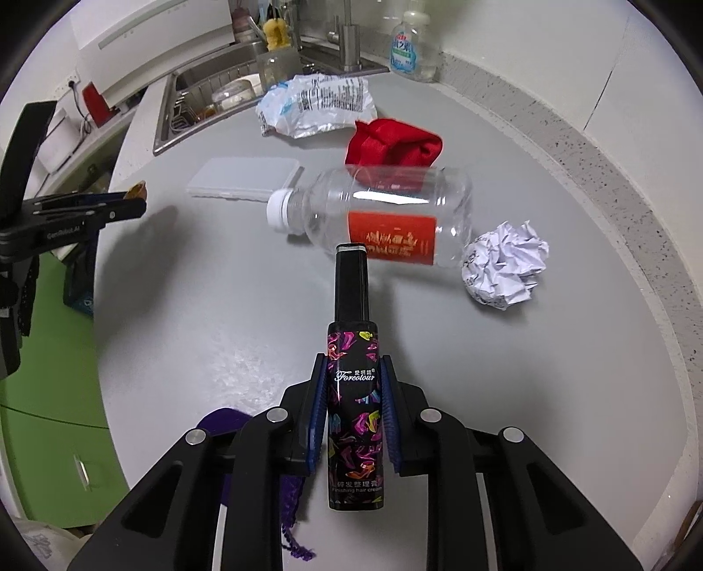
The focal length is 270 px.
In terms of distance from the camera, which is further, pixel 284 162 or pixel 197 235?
pixel 284 162

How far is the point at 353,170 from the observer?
14.2 cm

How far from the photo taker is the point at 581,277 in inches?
6.83

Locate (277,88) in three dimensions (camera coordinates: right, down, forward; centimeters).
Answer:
(-9.2, -25.1, 24.1)

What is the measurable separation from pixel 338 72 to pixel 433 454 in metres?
0.52

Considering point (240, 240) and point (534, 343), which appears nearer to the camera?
point (534, 343)

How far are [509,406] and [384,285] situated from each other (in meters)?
0.11

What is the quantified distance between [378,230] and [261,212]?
0.390ft

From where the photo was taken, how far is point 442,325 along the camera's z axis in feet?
0.53

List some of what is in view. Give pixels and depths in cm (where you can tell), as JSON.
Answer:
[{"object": "clear plastic bottle", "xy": [387, 215]}, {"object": "purple cloth", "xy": [224, 417], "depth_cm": 13.7}, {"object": "red cloth", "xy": [393, 145], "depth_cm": 15.9}, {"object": "black hair cream tube", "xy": [355, 387], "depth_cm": 10.3}]

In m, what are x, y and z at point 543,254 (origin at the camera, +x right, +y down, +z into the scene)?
(0.116, -0.026, 0.135)

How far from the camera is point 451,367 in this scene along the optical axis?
0.496ft

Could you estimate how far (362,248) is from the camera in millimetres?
136

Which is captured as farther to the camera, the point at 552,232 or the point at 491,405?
the point at 552,232

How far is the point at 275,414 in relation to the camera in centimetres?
7.7

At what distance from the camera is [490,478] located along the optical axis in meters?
0.06

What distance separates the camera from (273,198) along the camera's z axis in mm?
161

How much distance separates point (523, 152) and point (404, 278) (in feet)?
0.80
